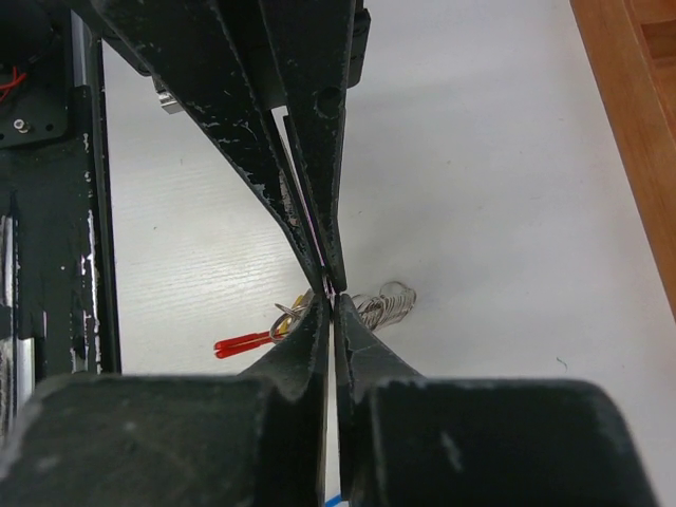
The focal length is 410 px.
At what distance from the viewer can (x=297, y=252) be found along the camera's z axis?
0.479 feet

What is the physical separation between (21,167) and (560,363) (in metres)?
0.44

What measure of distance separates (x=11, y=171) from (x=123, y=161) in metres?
0.09

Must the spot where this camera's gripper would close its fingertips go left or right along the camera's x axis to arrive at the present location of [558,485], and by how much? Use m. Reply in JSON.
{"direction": "right", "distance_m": 0.017}

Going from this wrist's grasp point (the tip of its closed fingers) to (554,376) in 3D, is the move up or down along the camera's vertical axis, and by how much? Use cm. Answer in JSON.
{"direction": "down", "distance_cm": 6.7}

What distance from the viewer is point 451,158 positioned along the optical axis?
0.32 meters

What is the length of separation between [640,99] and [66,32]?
0.46 metres

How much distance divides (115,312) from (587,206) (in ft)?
1.19

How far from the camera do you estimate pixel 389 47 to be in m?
0.35

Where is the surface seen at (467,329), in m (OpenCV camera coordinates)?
(0.091, 0.052, 0.290)

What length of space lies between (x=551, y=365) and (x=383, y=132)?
0.21 m

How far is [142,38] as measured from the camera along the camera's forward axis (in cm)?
8.1

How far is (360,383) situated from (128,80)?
1.228ft

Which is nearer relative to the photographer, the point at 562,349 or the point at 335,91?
the point at 335,91

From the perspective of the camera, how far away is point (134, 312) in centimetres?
30.1

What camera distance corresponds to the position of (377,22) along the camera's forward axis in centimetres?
35.5

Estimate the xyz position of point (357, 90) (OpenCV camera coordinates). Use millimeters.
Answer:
(16, -136, 339)

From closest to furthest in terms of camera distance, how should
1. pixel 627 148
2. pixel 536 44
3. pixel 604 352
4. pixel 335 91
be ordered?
pixel 335 91, pixel 604 352, pixel 627 148, pixel 536 44

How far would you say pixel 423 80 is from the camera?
1.113 ft

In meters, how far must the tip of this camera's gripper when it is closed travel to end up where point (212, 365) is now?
0.18

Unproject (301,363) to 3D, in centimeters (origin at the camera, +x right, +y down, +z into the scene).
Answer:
(-0.7, 2.2, 8.3)

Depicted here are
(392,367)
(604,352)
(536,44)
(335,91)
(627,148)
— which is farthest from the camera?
(536,44)

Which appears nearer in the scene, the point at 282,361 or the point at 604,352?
the point at 282,361

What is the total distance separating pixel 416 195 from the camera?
31.5 cm

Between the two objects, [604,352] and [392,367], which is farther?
[604,352]

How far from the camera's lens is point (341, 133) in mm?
119

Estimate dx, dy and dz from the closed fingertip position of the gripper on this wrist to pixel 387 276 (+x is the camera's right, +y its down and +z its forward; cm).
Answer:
(3.8, -0.1, 15.2)
